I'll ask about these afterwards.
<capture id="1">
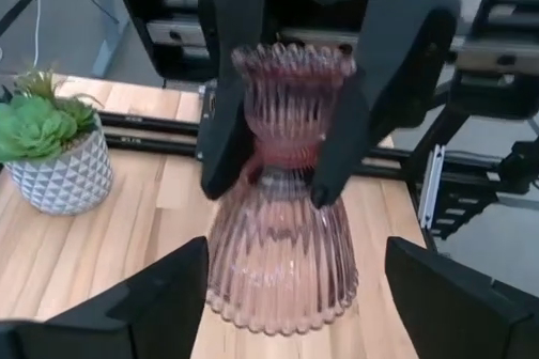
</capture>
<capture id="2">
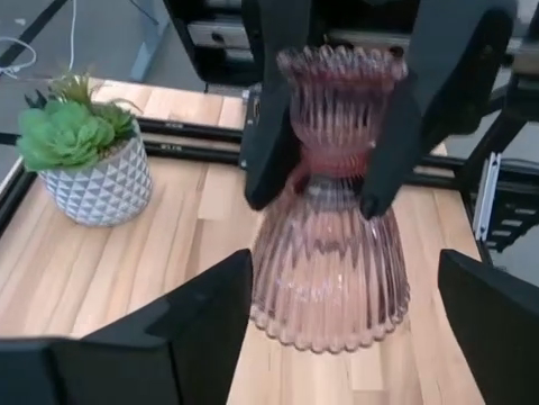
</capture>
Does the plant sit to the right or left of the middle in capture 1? left
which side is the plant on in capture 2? left
